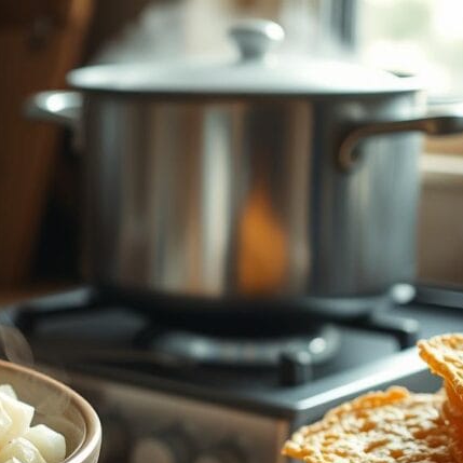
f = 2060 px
The spot at pixel (294, 322) appears at a camera distance of 1.47 meters.
The image puts the pot lid at a depth of 1.47 meters.
The stainless steel pot lies at roughly 1.43 meters from the camera.
